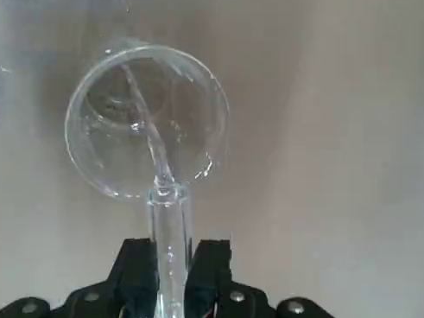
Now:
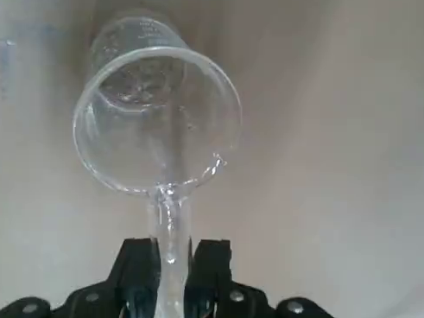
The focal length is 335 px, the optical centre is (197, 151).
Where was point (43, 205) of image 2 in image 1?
[39, 234]
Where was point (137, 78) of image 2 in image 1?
[127, 97]
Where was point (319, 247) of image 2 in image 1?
[324, 264]
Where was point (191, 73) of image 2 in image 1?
[178, 89]
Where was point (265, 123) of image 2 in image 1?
[255, 136]
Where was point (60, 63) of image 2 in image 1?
[53, 88]
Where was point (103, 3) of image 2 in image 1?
[91, 28]
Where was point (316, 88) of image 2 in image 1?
[300, 99]
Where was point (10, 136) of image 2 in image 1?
[5, 164]
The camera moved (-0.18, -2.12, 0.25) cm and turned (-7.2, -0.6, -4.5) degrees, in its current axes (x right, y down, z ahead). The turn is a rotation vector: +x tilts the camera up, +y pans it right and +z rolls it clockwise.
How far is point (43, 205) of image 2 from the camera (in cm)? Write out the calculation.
In image 1: (39, 234)
Lens distortion: small
Without the rotation = (39, 234) rotated by (7.2, 0.6, 4.5) degrees = (42, 178)
Parallax in y = 178 - 205 = -27 px
Pixels from centre = 178 - 151 = 27 px
Depth = (focal length · move down - pixels from centre · move ahead) / parallax = (335 · (-2.12) - 27 · 0.25) / (-27) = (-710.2 - 6.75) / (-27) = -716.95 / (-27) = 26.6 cm
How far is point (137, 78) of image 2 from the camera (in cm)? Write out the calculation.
In image 1: (127, 97)
Lens distortion: small
Without the rotation = (127, 97) rotated by (7.2, 0.6, 4.5) degrees = (135, 47)
Parallax in y = 47 - 78 = -31 px
Pixels from centre = 47 - 151 = -104 px
Depth = (focal length · move down - pixels from centre · move ahead) / parallax = (335 · (-2.12) - (-104) · 0.25) / (-31) = (-710.2 - (-26)) / (-31) = -684.2 / (-31) = 22.1 cm
